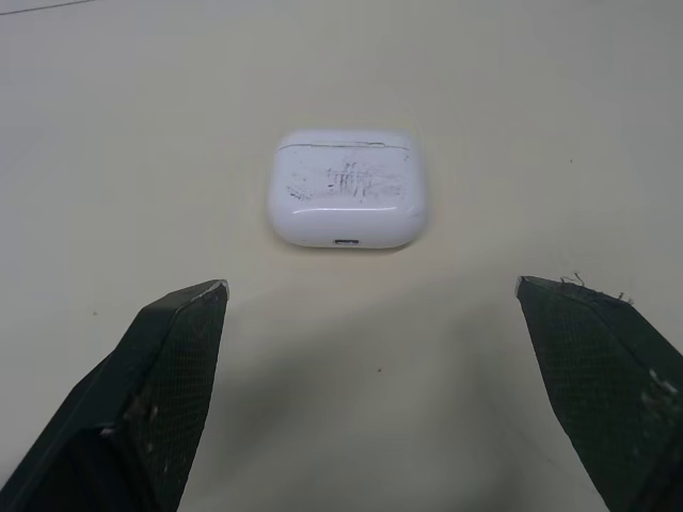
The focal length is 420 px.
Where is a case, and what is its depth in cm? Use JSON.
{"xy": [347, 189], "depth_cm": 12.3}
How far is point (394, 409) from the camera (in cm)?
10.4
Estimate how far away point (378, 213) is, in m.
0.121
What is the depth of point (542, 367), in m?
0.089
